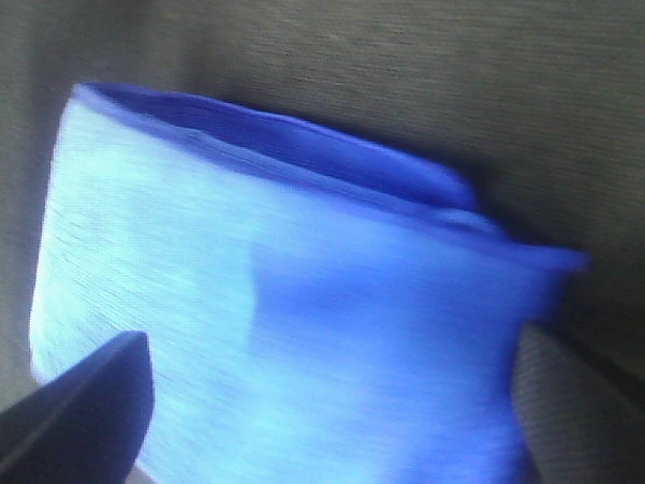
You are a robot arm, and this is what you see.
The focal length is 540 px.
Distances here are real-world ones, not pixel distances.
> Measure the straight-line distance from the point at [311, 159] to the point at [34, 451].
8.6 centimetres
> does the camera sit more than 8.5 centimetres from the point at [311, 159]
yes
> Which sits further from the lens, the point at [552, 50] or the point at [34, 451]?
the point at [552, 50]
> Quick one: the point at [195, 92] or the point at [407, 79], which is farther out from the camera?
the point at [195, 92]
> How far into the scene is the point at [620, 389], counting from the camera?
8.7 centimetres
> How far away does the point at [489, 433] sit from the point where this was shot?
12.5 centimetres
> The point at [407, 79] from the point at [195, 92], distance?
7.2 centimetres
